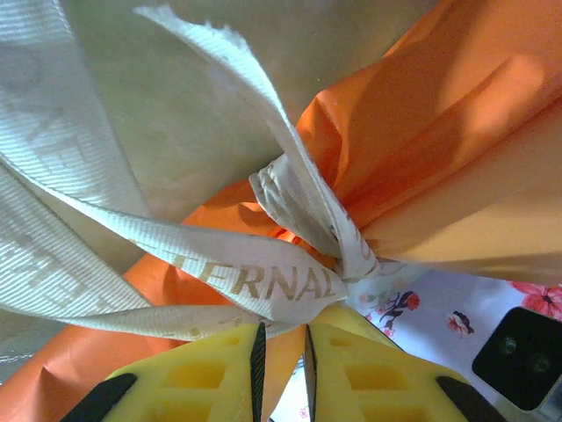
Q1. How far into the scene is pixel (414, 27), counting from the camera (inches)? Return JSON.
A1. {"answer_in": 4.6}

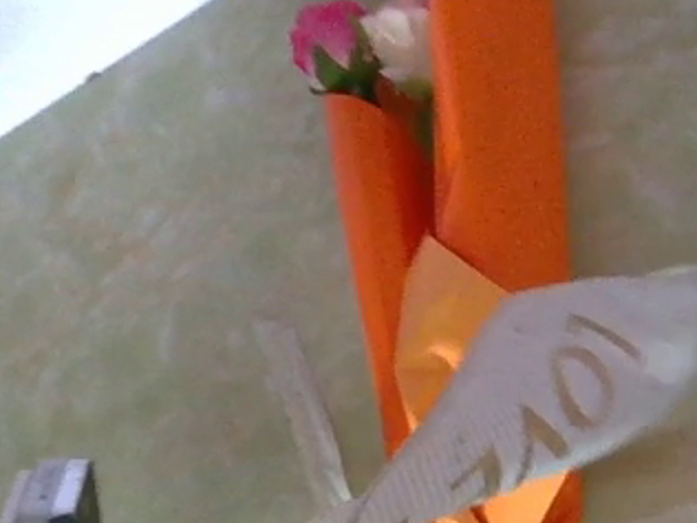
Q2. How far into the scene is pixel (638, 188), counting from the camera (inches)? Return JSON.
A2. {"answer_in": 17.7}

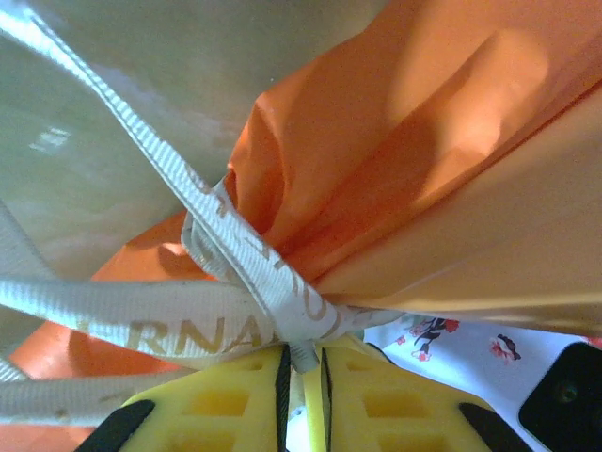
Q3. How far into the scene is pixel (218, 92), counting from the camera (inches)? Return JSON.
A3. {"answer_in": 3.7}

